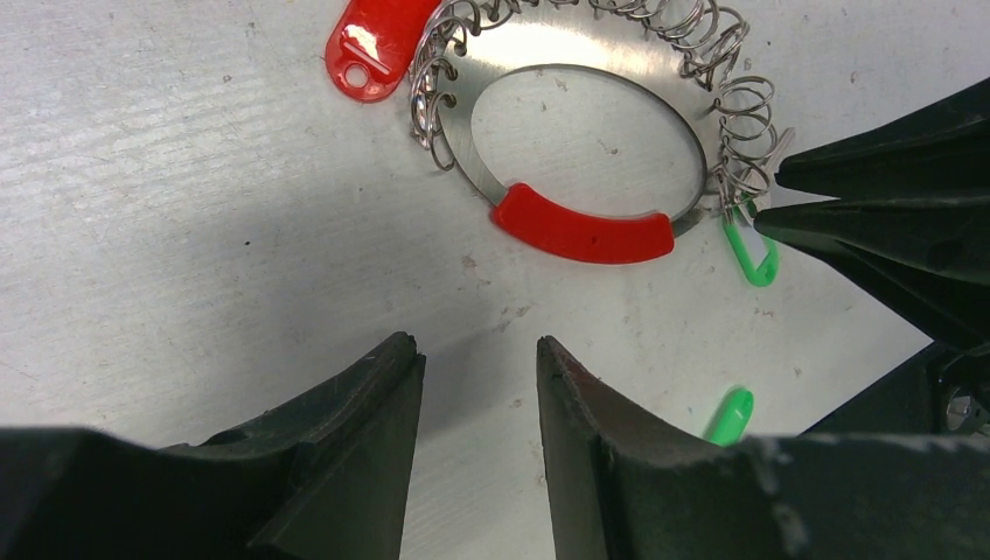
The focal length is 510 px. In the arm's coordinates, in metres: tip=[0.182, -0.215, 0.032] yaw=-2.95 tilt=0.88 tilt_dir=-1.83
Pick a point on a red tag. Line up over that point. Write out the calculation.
Red tag: at (373, 41)
Spot straight below the gripper: (445, 328)
Gap right in the picture ~ -0.024 m
Gap up in the picture ~ 0.088 m
Picture right, in the arm's axes = (cos(yaw), sin(yaw)) = (cos(-2.95), sin(-2.95)) = (-0.982, -0.190)
Picture up, in the arm's axes = (-sin(yaw), cos(yaw)) = (0.190, -0.982)
Move = gap right * picture right + gap up * picture up = -0.024 * (-0.982, -0.190) + 0.088 * (0.190, -0.982) = (0.040, -0.082) m
Target = tip + move = (0.182, -0.215) + (0.040, -0.082) = (0.222, -0.297) m
Distance to move = sqrt(0.040**2 + (-0.082)**2) = 0.091 m
Lined up to begin with (within 0.02 m)? 0.091 >= 0.02, so no
